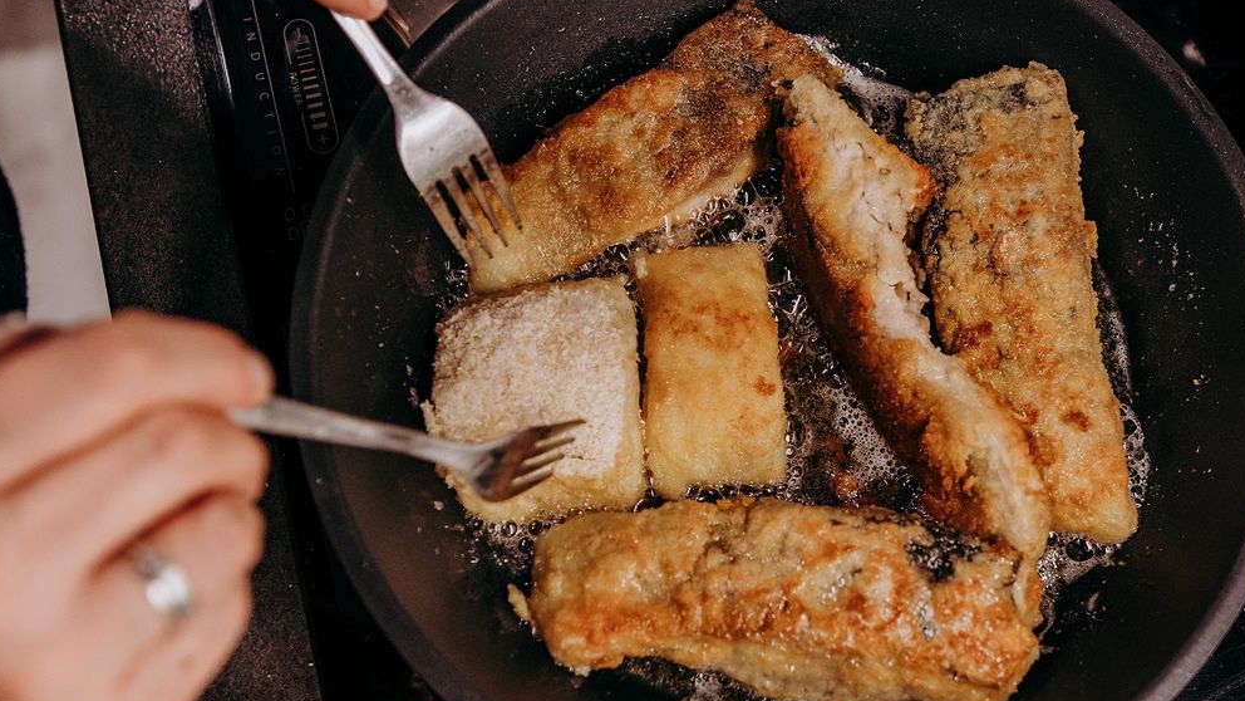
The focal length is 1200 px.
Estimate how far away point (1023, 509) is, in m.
0.337
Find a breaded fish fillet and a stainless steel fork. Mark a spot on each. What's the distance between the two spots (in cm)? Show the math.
Breaded fish fillet: at (783, 602), depth ≈ 33.0 cm
Stainless steel fork: at (468, 461), depth ≈ 30.3 cm
Gap across the image ≈ 9.1 cm
Depth gap = 33.0 − 30.3 = 2.7 cm
Straight-line distance = √(gap across the image² + depth gap²) = √(9.1² + 2.7²) = 9.5 cm
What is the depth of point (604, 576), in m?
0.338
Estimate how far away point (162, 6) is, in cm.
39.2
